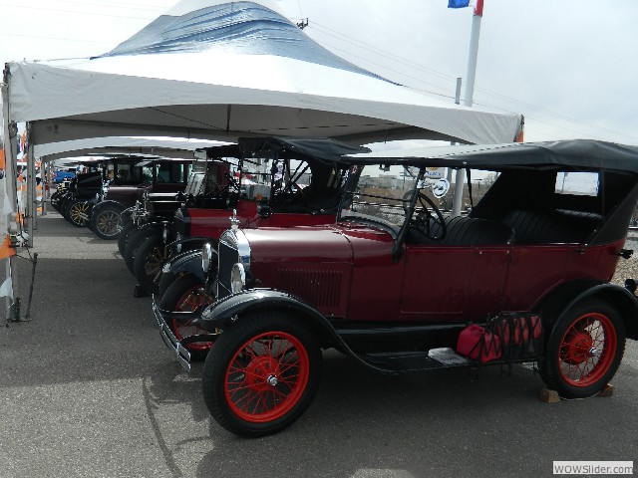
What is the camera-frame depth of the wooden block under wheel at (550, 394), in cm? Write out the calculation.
Opposite edges: (539, 393), (560, 400)
True span across the line of sight ≈ 16.8 cm
Span in the image = √((560 − 539)² + (400 − 393)²) = 22 px
Focal length ≈ 520 px
Depth = focal length × true span ÷ span in the image = 520 × 16.8 ÷ 22 = 397.1 cm
